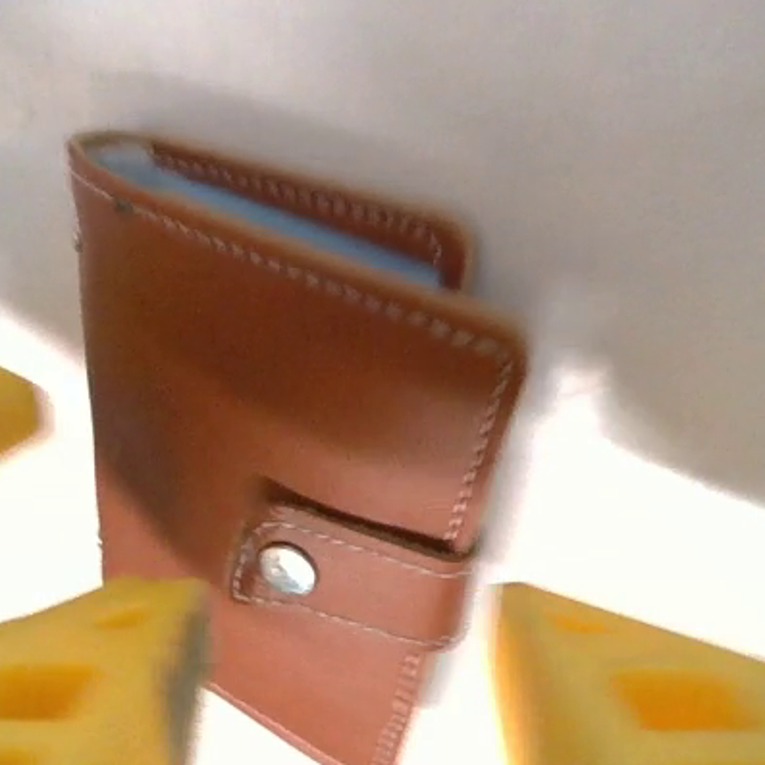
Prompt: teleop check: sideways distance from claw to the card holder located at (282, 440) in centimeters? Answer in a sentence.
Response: The lateral shift required before the jaws line up with the card holder is 1.0 cm left.

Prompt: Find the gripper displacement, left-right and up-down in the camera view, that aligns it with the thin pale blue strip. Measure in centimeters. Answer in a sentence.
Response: Depth aside, aligning with the thin pale blue strip needs a move of 1.1 cm left and 3.8 cm up.

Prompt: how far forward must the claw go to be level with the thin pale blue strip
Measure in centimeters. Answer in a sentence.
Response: The gripper's remaining advance to be level with the thin pale blue strip is 4.2 cm.

